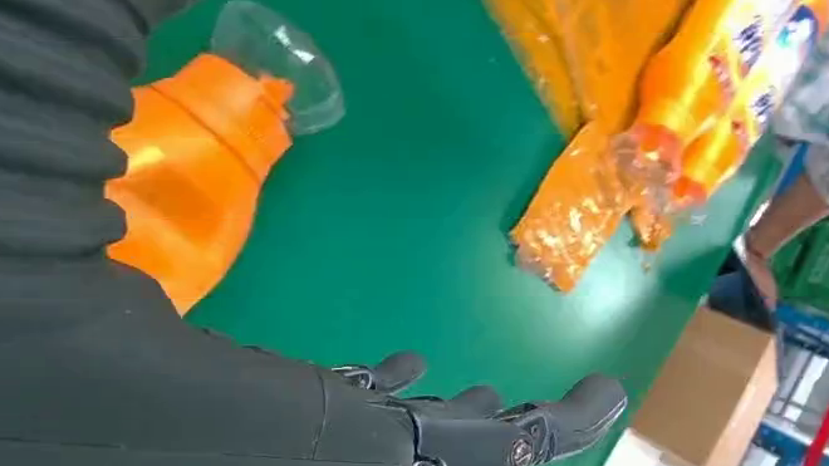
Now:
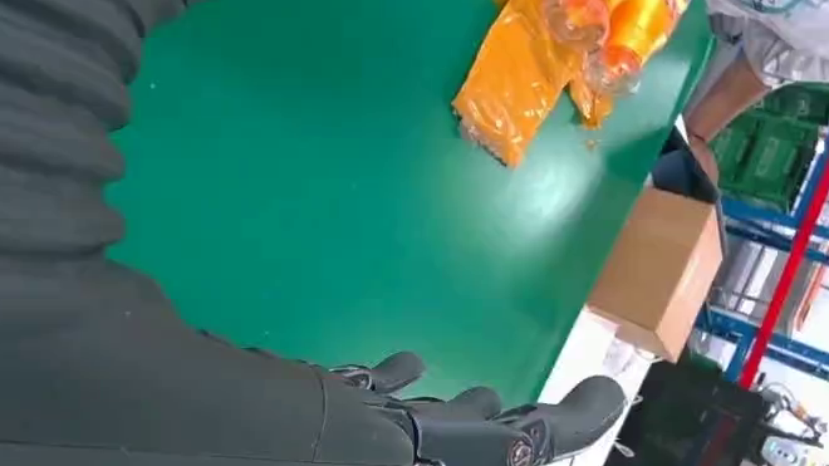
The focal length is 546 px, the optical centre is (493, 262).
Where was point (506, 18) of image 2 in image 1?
[573, 151]
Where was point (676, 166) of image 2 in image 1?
[733, 288]
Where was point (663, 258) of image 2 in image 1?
[716, 386]
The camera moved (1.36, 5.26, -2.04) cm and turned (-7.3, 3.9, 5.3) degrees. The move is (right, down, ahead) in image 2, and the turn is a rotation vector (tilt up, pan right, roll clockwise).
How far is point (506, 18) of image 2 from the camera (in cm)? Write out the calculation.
Match in image 1: (573, 151)
Lens distortion: small
With the camera's turn undone = (573, 151) rotated by (7.3, -3.9, -5.3) degrees = (523, 72)
Parallax in y = 72 - 18 = 54 px
Pixels from centre = 72 - 262 = -190 px
Depth = (focal length * move down - pixels from centre * move ahead) / parallax = (546 * 5.26 - (-190) * (-2.04)) / 54 = (2871.96 - 387.6) / 54 = 2484.36 / 54 = 46.0 cm
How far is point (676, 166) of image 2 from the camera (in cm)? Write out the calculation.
Match in image 1: (733, 288)
Lens distortion: small
With the camera's turn undone = (733, 288) rotated by (7.3, -3.9, -5.3) degrees = (689, 198)
Parallax in y = 198 - 166 = 32 px
Pixels from centre = 198 - 262 = -64 px
Depth = (focal length * move down - pixels from centre * move ahead) / parallax = (546 * 5.26 - (-64) * (-2.04)) / 32 = (2871.96 - 130.56) / 32 = 2741.4 / 32 = 85.7 cm
